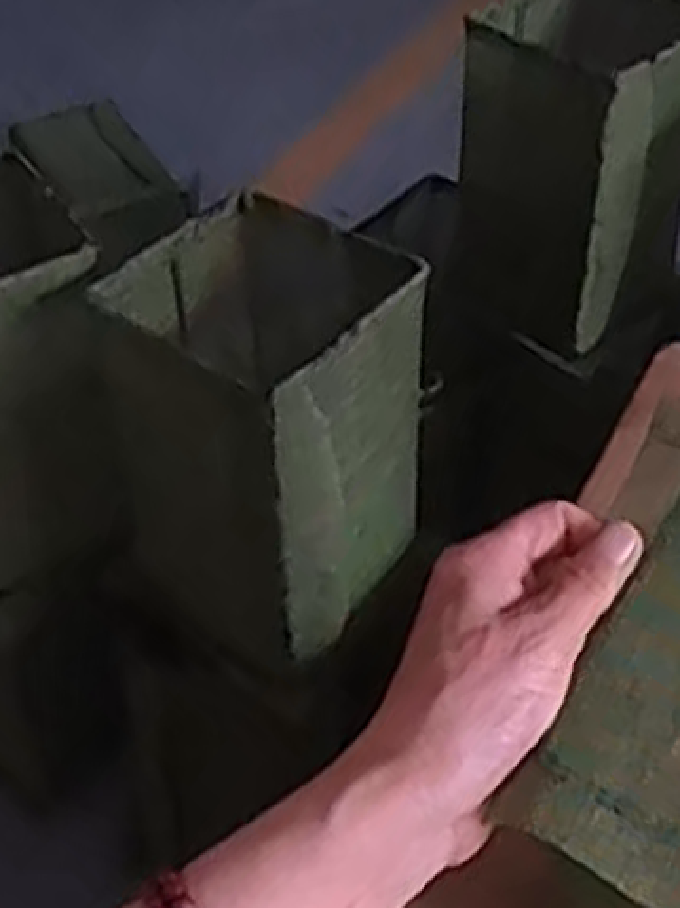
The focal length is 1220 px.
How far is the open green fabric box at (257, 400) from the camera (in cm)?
75.5
